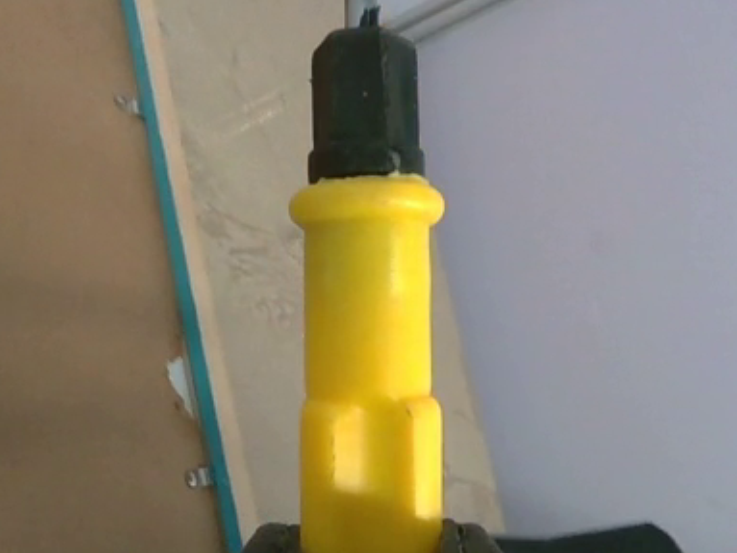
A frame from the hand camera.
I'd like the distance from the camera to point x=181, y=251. roughly 35.1 centimeters
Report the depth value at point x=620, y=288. roughly 69.8 centimeters
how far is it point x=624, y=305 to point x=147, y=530 roughly 52.4 centimeters
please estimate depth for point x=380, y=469 roughly 8.4 centimeters
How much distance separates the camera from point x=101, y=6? roughly 36.6 centimeters
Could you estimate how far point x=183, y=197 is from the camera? roughly 36.4 centimeters
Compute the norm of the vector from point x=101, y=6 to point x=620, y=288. roughly 51.2 centimeters
